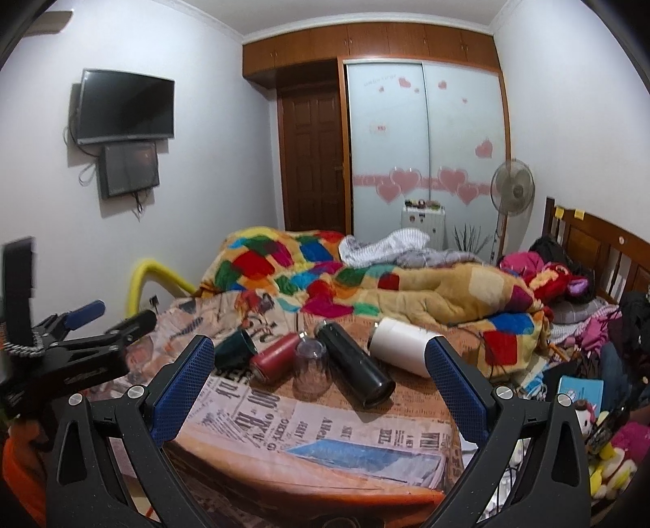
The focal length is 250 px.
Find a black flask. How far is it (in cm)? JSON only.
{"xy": [356, 366], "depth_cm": 39.3}
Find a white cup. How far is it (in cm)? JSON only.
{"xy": [402, 345], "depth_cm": 40.9}
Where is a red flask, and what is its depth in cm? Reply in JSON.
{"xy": [277, 356], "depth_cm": 43.3}
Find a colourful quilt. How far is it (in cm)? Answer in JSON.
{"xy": [325, 276], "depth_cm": 99.2}
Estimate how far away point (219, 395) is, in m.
0.410
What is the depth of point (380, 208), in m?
2.205
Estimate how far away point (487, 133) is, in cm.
161.1
